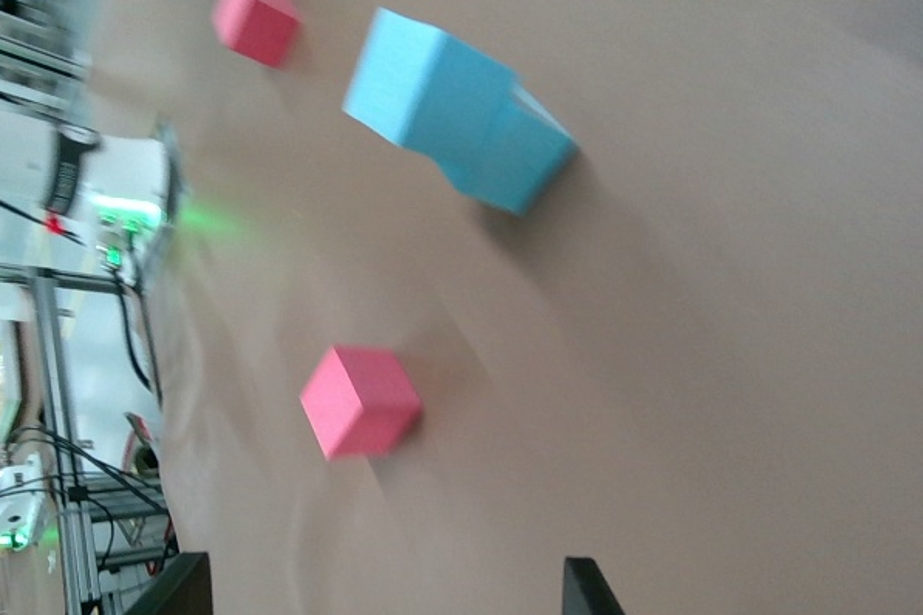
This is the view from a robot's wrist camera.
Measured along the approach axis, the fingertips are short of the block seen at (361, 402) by 245 mm.
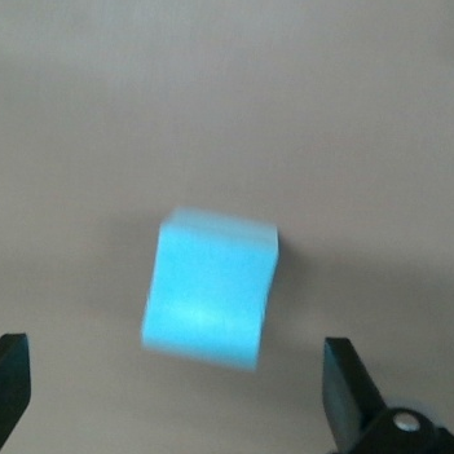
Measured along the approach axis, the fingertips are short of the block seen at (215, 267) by 87 mm.
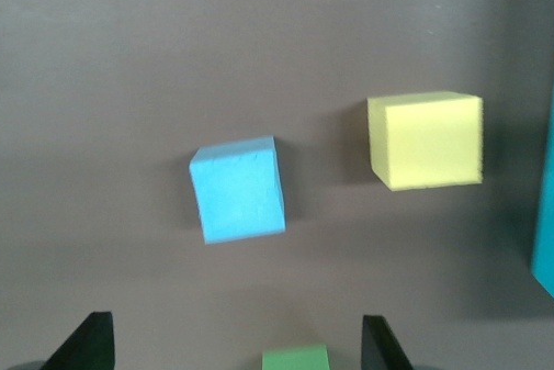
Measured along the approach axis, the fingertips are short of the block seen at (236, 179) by 145 mm.
